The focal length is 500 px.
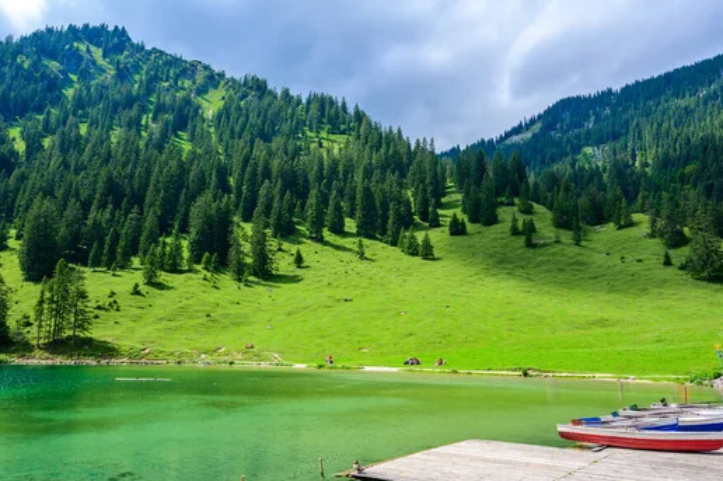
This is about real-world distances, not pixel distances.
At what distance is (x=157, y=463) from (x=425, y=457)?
43.9 ft

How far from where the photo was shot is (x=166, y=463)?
24972 millimetres

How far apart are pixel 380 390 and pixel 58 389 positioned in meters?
37.0

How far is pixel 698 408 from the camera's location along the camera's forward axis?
3538 centimetres

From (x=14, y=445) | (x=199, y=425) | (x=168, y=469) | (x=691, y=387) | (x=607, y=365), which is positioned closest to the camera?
(x=168, y=469)

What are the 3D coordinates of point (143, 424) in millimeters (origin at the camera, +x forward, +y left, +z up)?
(35994, 15731, -13289)

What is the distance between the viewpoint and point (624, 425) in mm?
29081

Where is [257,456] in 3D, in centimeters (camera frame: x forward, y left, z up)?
(2642, 553, -1145)

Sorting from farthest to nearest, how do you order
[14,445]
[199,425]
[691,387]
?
1. [691,387]
2. [199,425]
3. [14,445]

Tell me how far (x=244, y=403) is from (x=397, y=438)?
67.3ft

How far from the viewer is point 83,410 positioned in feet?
139

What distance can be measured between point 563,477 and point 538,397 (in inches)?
1230

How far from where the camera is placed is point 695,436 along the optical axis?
83.3ft

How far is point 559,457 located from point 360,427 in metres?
14.9

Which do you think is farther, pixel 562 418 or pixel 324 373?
pixel 324 373

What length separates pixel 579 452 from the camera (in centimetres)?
2538

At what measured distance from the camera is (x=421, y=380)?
68699mm

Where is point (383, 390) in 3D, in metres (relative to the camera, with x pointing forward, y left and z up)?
(58.01, -2.49, -17.39)

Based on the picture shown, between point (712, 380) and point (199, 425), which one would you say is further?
point (712, 380)

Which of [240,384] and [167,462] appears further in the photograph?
[240,384]

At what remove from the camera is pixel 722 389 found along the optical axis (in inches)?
2235

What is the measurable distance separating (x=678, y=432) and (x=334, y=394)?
34236 mm

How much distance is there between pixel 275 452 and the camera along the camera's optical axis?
27.3 metres
